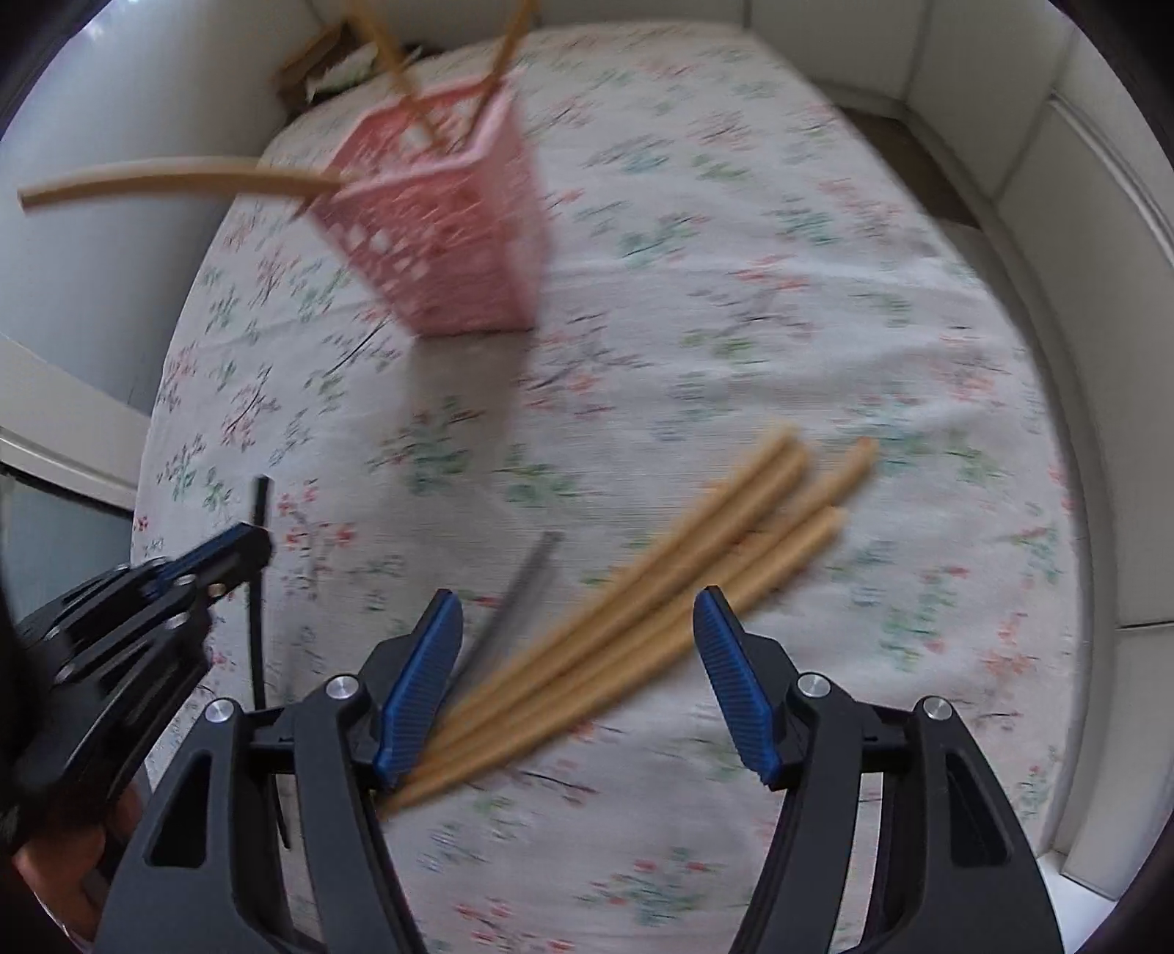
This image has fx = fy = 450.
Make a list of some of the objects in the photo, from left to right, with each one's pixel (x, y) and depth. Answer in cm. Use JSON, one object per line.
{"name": "wooden stick", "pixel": [439, 754], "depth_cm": 15.2}
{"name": "pink plastic basket", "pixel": [458, 242], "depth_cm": 13.8}
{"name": "wooden stick", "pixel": [464, 716], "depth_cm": 15.4}
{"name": "wooden stick", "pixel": [624, 668], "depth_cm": 15.0}
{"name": "wooden stick", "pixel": [676, 569], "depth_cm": 15.6}

